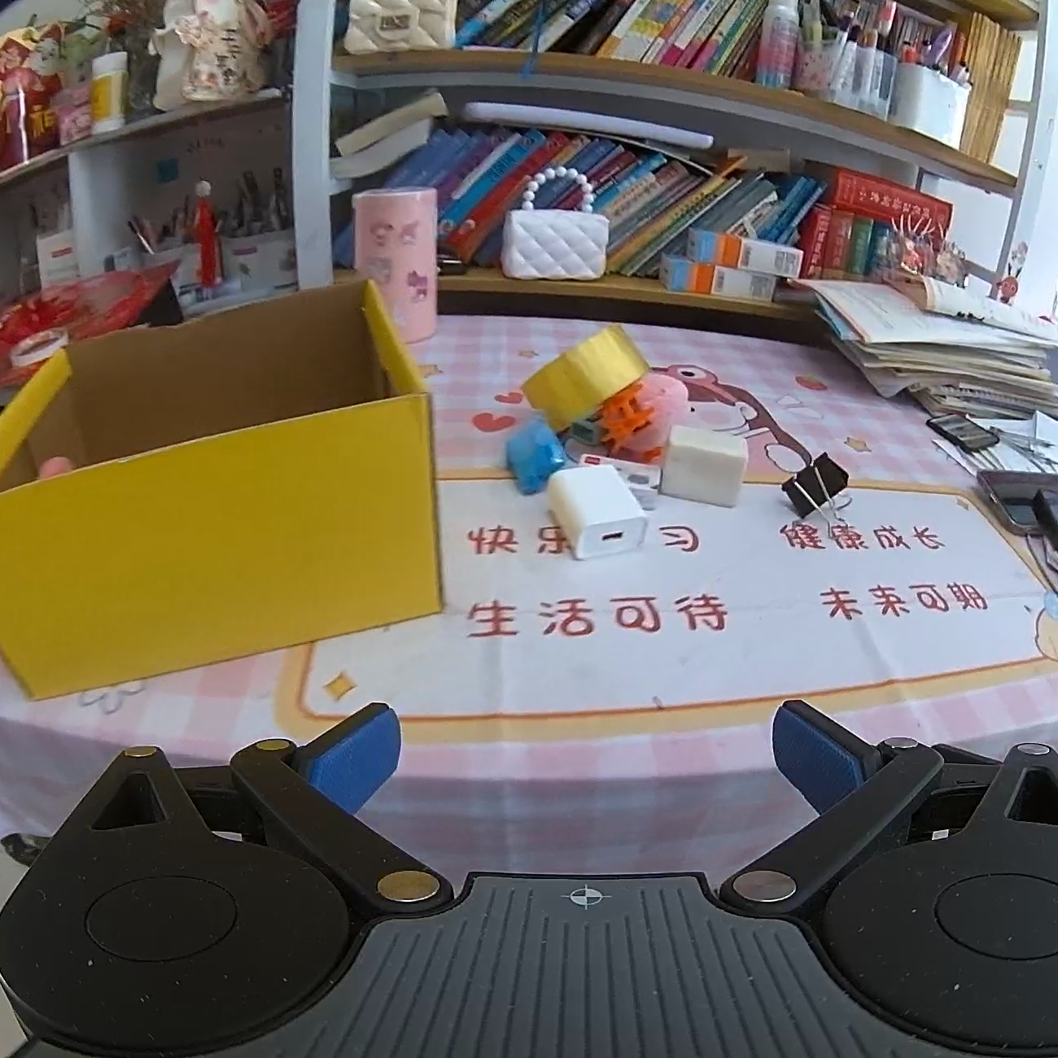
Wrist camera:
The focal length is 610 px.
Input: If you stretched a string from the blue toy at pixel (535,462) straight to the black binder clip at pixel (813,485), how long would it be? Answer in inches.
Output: Measured in 3D, the distance from the blue toy to the black binder clip is 7.3 inches.
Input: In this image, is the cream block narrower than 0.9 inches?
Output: Nope.
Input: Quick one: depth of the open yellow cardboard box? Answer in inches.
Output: The open yellow cardboard box is at a depth of 8.1 inches.
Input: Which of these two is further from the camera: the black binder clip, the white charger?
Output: Ranking the black binder clip and the white charger by depth, the farther comes out as the black binder clip.
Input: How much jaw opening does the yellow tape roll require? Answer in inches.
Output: The width across the yellow tape roll works out to 1.7 inches.
